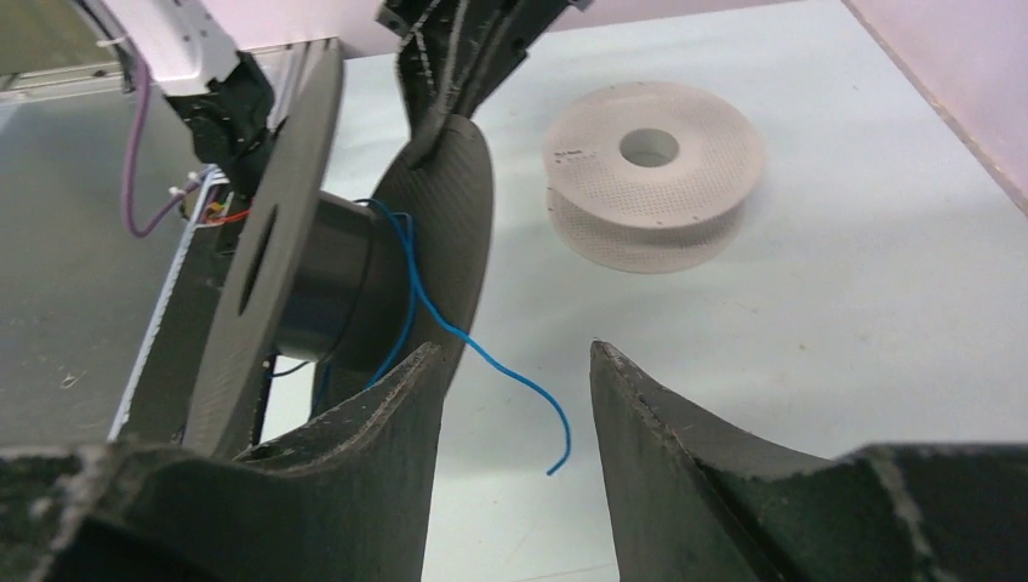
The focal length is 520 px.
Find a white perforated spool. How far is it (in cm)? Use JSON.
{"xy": [655, 148], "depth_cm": 50.7}
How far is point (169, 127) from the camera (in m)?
0.689
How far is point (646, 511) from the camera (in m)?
0.085
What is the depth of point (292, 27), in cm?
76.6
